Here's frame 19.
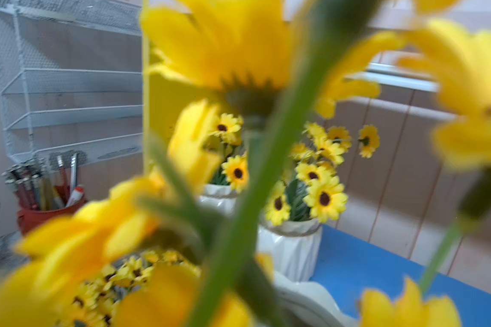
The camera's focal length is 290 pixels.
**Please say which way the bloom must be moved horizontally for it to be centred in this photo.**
left

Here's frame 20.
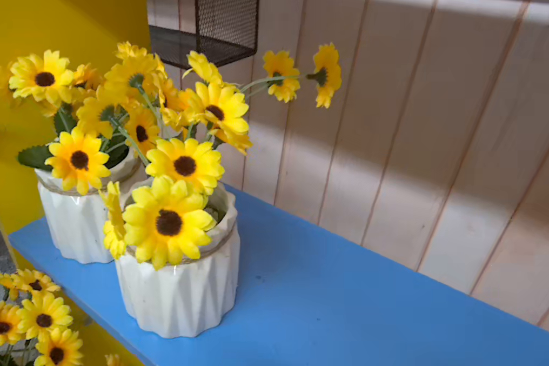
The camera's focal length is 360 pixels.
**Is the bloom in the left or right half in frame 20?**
left

